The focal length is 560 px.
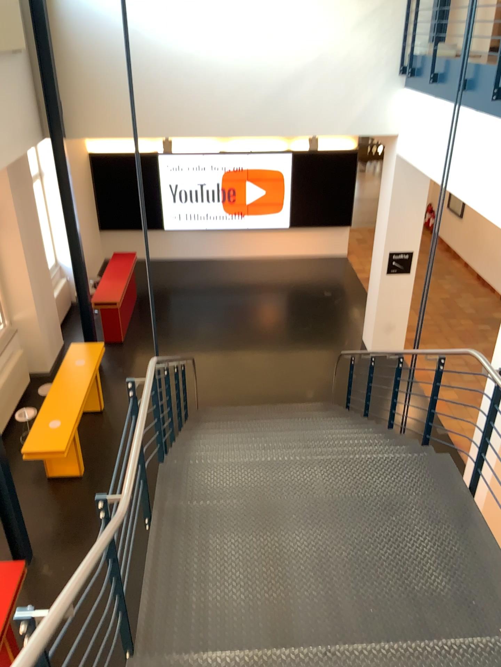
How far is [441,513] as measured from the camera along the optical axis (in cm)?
362

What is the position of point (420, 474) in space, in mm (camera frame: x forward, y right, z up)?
(3943, 1209, -1049)

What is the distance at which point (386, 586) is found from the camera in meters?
3.14

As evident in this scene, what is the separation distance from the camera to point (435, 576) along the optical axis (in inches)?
126

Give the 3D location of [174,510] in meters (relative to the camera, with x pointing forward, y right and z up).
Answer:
(3.63, -0.49, -1.21)

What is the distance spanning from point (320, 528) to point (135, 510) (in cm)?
116

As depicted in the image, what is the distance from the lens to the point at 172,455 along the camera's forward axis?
176 inches

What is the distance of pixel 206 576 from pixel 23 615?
1760 mm

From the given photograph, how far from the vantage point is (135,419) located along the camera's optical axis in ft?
9.55

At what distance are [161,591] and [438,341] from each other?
282 cm

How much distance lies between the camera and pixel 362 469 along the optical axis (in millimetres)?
4016

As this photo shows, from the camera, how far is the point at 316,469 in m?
4.05

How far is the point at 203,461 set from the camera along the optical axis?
423cm

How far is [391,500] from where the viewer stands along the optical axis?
3.74 m

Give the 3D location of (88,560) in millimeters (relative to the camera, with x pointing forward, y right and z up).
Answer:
(1771, -511, -745)

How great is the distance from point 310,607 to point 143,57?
3.93 metres
